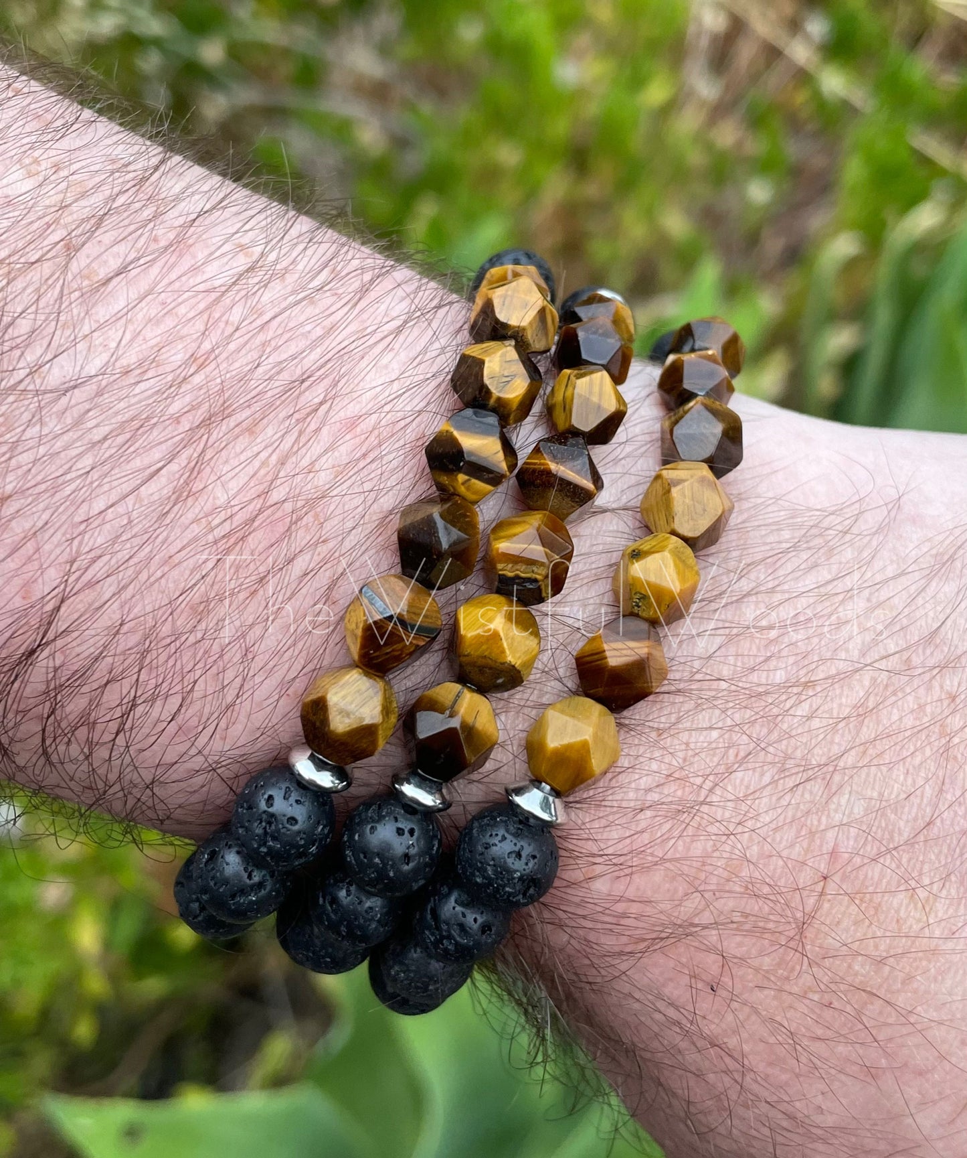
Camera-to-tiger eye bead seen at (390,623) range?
14.2cm.
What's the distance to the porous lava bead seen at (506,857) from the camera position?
14.1cm.
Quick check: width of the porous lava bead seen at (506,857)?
1.0cm.
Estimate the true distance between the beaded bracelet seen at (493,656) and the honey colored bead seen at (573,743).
1.2cm.
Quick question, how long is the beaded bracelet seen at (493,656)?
7.2cm.
